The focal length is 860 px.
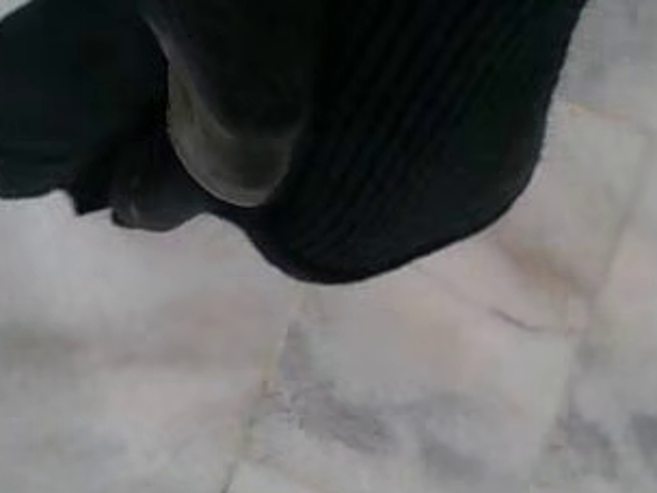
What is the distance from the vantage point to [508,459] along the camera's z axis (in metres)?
0.80

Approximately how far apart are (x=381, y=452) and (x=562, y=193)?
284 mm

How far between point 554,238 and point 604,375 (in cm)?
14.1

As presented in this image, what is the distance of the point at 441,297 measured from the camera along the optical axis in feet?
2.51

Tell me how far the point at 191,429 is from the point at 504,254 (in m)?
0.32

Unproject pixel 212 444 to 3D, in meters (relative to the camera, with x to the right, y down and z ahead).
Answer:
(-0.099, 0.170, 0.731)

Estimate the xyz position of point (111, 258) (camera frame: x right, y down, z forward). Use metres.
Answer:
(-0.177, 0.010, 0.695)

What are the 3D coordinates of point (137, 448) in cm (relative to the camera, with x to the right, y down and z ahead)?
(-16.1, 17.1, 71.7)

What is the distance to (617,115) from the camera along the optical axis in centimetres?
78.9

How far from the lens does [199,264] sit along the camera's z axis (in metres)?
0.71

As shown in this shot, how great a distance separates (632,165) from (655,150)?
0.03 meters

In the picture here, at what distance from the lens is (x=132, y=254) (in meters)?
0.70

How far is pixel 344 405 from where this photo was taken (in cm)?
75.4

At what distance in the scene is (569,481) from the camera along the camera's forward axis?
32.13 inches

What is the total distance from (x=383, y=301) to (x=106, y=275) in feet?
0.78

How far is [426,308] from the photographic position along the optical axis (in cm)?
76.2

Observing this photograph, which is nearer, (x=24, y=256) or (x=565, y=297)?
(x=24, y=256)

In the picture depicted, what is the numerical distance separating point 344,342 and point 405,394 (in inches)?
2.95

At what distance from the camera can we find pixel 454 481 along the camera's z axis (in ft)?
2.58
